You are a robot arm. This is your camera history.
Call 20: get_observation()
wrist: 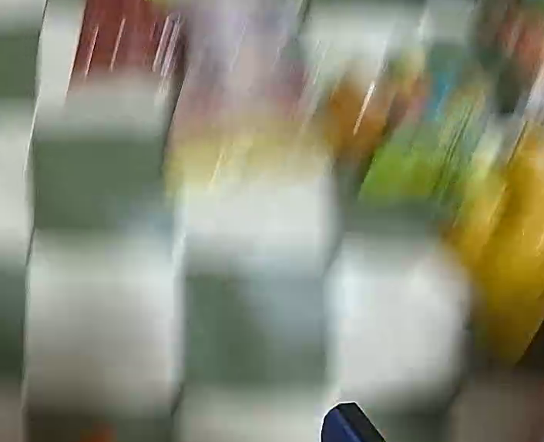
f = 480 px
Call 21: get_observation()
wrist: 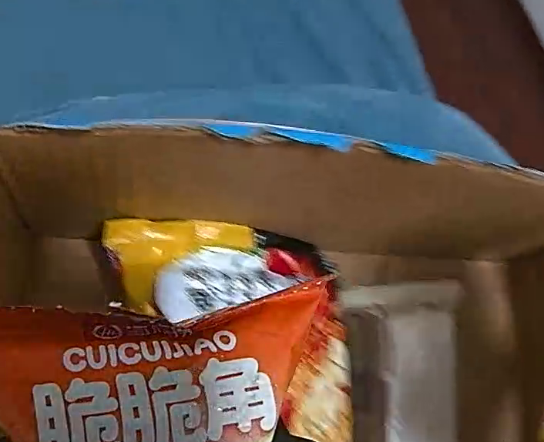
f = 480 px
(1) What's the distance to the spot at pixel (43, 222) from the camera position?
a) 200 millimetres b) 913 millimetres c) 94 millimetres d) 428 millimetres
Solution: a
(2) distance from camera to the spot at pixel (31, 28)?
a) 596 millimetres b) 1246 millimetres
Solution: a
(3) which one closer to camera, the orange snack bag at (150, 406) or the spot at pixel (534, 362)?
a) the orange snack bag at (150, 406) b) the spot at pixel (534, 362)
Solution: a
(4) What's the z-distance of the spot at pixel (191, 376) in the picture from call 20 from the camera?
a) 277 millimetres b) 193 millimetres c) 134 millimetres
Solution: b
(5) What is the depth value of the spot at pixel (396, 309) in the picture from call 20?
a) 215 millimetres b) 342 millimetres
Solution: a
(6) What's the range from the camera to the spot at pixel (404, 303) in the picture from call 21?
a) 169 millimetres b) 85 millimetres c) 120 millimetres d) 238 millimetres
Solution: d
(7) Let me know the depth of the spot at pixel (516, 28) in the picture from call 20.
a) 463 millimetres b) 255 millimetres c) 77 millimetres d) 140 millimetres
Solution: b
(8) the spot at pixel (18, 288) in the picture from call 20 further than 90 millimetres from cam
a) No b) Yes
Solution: b
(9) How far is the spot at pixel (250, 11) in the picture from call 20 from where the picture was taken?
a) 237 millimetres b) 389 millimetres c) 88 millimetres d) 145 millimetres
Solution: a
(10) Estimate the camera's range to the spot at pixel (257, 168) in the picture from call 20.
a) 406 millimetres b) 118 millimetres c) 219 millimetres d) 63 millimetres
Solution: c
